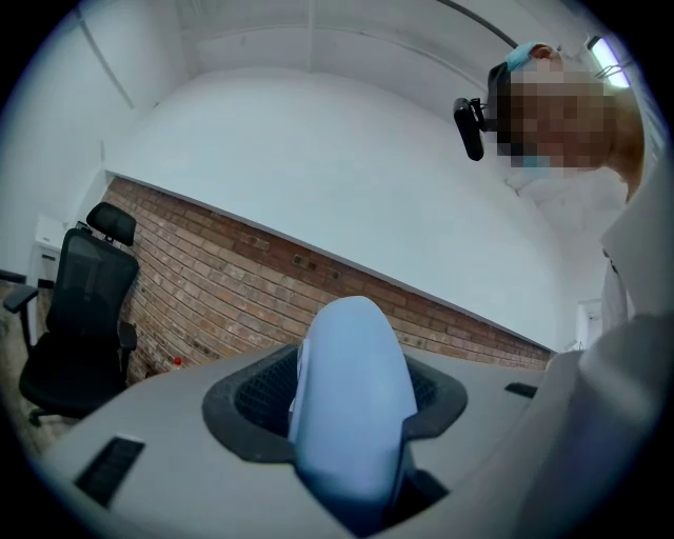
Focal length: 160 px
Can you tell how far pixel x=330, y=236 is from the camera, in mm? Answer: It's about 658 mm away.
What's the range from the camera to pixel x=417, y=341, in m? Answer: I'd say 0.761 m.
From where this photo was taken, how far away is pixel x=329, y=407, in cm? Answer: The depth is 6.5 cm.
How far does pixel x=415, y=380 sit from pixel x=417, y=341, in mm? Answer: Best guess: 851 mm.
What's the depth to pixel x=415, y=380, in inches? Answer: The depth is 3.1 in.
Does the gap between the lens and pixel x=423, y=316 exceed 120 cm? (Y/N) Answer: N.
